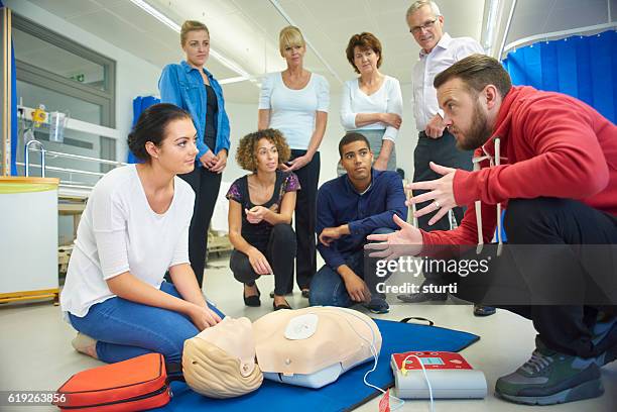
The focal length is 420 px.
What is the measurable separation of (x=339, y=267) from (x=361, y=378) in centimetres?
90

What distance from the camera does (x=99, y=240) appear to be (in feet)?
4.39

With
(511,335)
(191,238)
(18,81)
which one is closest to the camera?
(511,335)

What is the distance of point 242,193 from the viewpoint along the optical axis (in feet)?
7.74

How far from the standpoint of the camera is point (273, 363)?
1.17 metres

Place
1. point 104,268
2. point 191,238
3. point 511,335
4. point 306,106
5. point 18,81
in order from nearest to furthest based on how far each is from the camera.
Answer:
1. point 104,268
2. point 511,335
3. point 191,238
4. point 306,106
5. point 18,81

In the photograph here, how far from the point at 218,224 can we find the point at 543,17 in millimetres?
4356

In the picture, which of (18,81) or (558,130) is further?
(18,81)

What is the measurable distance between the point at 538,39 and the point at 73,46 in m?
5.10

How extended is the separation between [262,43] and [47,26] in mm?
2457

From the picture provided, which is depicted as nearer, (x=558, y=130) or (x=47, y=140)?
(x=558, y=130)

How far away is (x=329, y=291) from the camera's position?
6.91ft

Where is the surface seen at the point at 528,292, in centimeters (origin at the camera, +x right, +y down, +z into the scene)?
(60, 24, 114)

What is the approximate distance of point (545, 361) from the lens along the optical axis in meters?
1.07

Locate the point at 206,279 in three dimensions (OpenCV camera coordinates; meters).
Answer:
(-0.87, 0.62, 3.54)

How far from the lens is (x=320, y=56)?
577 centimetres

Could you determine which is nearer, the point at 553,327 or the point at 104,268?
the point at 553,327

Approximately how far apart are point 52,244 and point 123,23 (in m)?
3.37

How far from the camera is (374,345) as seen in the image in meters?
1.32

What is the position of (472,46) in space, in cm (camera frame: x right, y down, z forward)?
(90, -88, 231)

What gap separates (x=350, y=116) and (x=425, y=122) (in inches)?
18.2

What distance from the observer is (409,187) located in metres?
1.20

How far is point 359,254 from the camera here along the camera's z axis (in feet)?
7.24
